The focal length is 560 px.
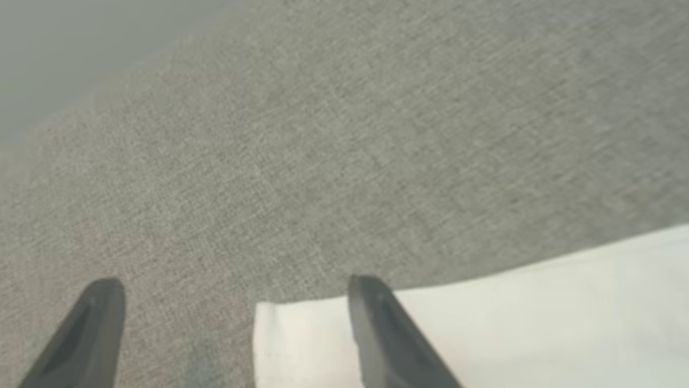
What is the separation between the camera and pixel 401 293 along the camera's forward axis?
13.2 cm

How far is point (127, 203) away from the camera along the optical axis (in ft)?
0.557

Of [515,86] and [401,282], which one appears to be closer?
[401,282]

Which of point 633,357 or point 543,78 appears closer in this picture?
point 633,357

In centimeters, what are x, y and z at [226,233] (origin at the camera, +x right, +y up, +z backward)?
(-3.3, -1.1, -15.4)

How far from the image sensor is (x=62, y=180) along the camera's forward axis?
18.5cm

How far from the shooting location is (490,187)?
0.145 m

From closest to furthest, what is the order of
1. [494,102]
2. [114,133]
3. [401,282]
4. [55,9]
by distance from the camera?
[401,282], [494,102], [114,133], [55,9]

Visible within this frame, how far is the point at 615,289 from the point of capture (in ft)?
0.404

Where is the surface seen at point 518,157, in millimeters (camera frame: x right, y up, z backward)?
(42, 9, -149)

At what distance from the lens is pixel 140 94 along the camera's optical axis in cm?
20.8

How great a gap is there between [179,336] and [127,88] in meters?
0.118

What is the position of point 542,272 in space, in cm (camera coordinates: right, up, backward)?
(4.1, -1.7, -12.9)

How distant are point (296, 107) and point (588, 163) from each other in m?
0.082

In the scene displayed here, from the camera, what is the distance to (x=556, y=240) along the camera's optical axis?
13.4 cm

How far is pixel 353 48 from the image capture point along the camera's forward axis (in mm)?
189

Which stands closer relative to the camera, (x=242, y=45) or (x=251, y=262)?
(x=251, y=262)

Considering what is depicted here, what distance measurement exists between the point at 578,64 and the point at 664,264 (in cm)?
6.2

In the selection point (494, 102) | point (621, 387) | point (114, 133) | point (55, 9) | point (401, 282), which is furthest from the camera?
point (55, 9)

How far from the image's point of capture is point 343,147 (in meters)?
0.163

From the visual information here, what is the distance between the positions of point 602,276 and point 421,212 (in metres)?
0.041

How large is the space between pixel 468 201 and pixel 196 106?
99 mm

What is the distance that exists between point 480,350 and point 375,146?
0.063 meters
